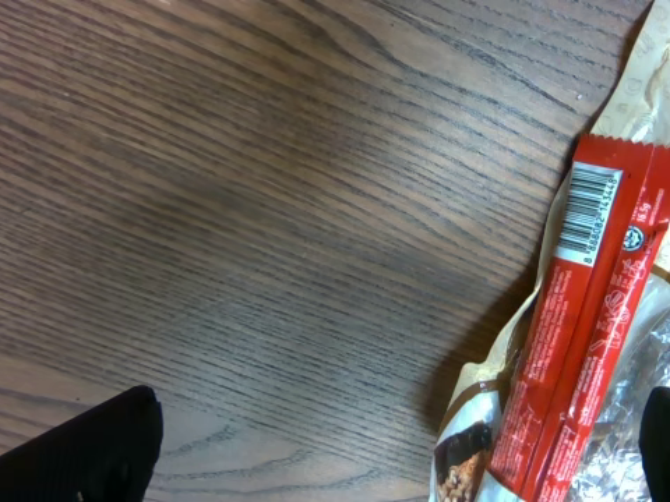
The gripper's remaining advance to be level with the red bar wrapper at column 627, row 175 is 0.069 m.
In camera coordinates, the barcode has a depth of 0.148 m.
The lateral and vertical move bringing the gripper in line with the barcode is 0.066 m to the right and 0.028 m up.
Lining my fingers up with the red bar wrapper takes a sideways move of 0.075 m to the right.
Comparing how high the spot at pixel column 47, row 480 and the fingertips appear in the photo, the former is lower.
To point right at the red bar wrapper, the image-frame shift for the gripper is up.
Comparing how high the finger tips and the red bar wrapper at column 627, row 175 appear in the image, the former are lower.
